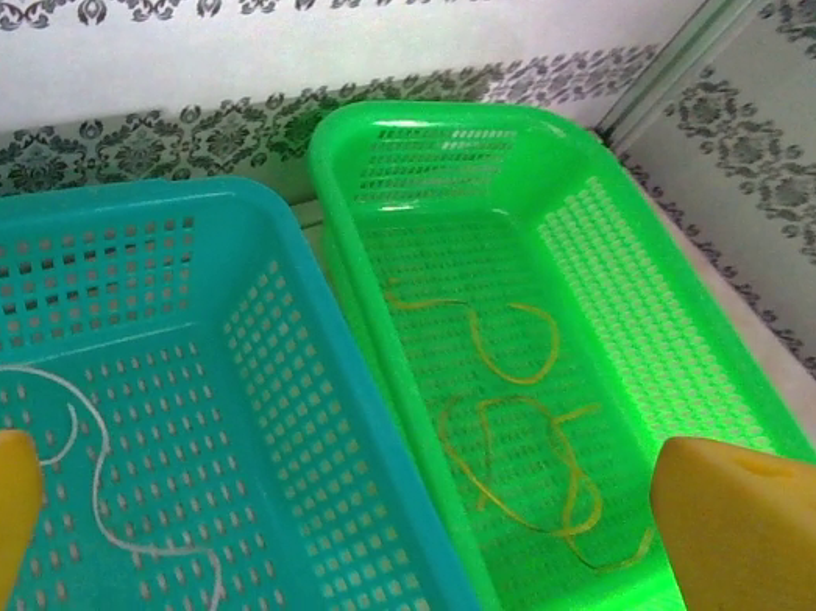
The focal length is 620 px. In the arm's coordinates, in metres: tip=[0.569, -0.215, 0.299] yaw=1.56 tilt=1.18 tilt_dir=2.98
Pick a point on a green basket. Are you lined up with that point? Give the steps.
Green basket: pixel (476, 120)
Going straight down, the gripper lands: below the image
Error right in the image ≈ 0.164 m
Error up in the image ≈ 0.339 m
Image right, in the arm's axes = (cos(yaw), sin(yaw)) = (cos(1.56), sin(1.56)) = (0.011, 1.000)
Image up, in the arm's axes = (-sin(yaw), cos(yaw)) = (-1.000, 0.011)
Move = error right * image right + error up * image up = 0.164 * (0.011, 1.000) + 0.339 * (-1.000, 0.011) = (-0.337, 0.168) m
Target = tip + move = (0.569, -0.215) + (-0.337, 0.168) = (0.232, -0.047) m
Distance to move = sqrt((-0.337)^2 + 0.168^2) = 0.377 m
Lined up (within 0.02 m)? 0.377 >= 0.02, so no
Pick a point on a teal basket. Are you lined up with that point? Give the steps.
Teal basket: pixel (242, 198)
Going straight down, the gripper lands: below the image
Error right in the image ≈ -0.003 m
Error up in the image ≈ 0.203 m
Image right, in the arm's axes = (cos(yaw), sin(yaw)) = (cos(1.56), sin(1.56)) = (0.011, 1.000)
Image up, in the arm's axes = (-sin(yaw), cos(yaw)) = (-1.000, 0.011)
Move = error right * image right + error up * image up = -0.003 * (0.011, 1.000) + 0.203 * (-1.000, 0.011) = (-0.203, -0.001) m
Target = tip + move = (0.569, -0.215) + (-0.203, -0.001) = (0.366, -0.216) m
Distance to move = sqrt((-0.203)^2 + (-0.001)^2) = 0.203 m
Lined up (within 0.02 m)? 0.203 >= 0.02, so no
